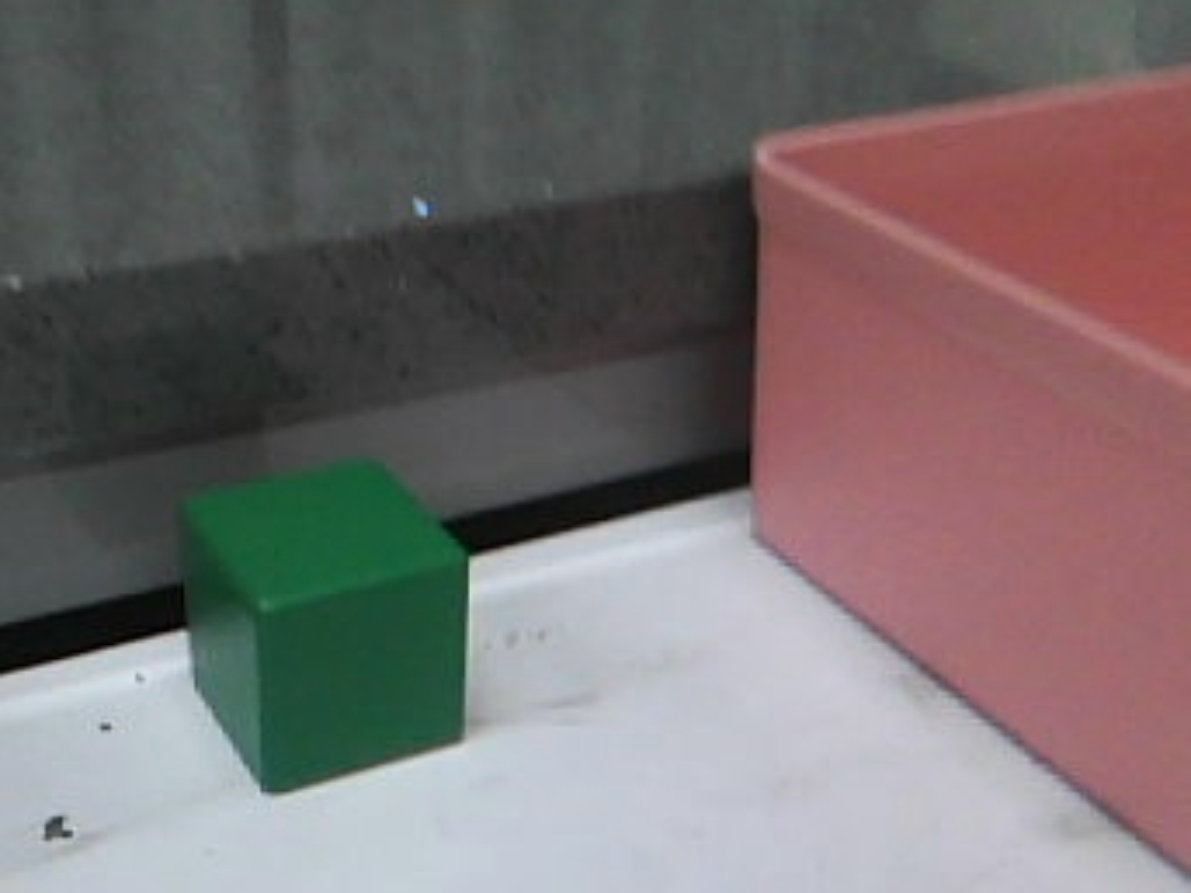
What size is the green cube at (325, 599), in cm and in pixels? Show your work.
Physical size: about 6.7 cm
Edge pixels: (300, 472), (359, 765)
Size in the image = sqrt((359 - 300)^2 + (765 - 472)^2) = 299 px
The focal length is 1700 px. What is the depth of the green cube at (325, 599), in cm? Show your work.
Distance from the camera = focal length * physical size / size in the image = 1700 * 6.7 / 299 = 38.1 cm
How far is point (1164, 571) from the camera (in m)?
0.333
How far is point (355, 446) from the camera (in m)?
0.417
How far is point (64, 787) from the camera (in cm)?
36.8
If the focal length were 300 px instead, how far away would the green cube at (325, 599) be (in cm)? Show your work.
Distance from the camera = focal length * physical size / size in the image = 300 * 6.7 / 299 = 6.7 cm
